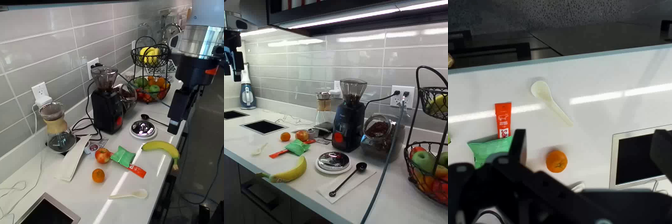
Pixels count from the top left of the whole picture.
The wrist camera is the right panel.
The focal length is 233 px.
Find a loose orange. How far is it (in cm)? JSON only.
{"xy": [556, 161], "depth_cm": 55.8}
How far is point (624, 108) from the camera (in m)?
0.56
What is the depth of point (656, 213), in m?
0.09
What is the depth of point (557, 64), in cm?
48.5
